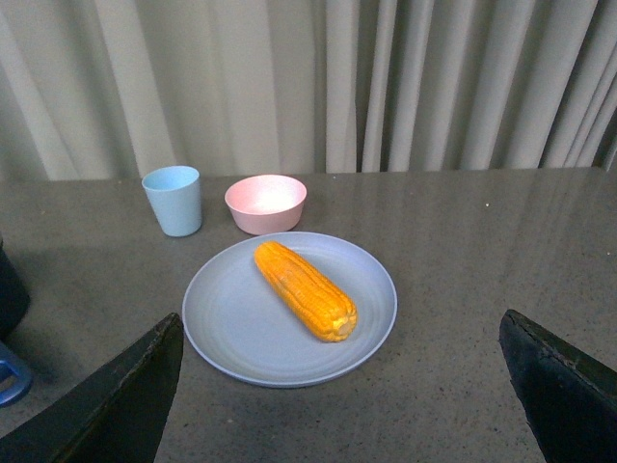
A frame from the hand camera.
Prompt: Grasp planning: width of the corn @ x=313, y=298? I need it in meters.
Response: Roughly 0.05 m.

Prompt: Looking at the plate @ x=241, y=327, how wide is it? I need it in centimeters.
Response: Roughly 22 cm.

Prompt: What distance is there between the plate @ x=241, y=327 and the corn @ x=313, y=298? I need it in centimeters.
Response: Roughly 9 cm.

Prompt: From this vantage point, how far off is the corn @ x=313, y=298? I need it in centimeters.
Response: Roughly 38 cm.

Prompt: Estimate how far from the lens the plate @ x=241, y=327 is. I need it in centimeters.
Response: Roughly 40 cm.

